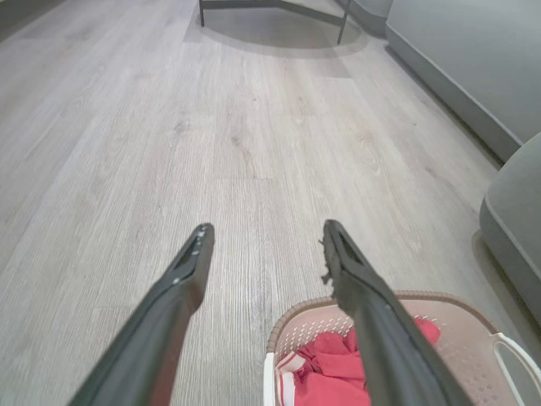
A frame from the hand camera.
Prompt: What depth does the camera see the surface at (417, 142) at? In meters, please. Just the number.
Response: 0.842

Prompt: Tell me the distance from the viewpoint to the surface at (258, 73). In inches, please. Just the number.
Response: 42.5

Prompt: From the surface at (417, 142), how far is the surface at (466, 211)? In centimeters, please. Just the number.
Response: 28.1

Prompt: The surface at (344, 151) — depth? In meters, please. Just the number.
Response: 0.786

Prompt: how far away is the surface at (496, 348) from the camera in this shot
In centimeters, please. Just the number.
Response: 33.6

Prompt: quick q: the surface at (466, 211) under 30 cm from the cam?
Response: no

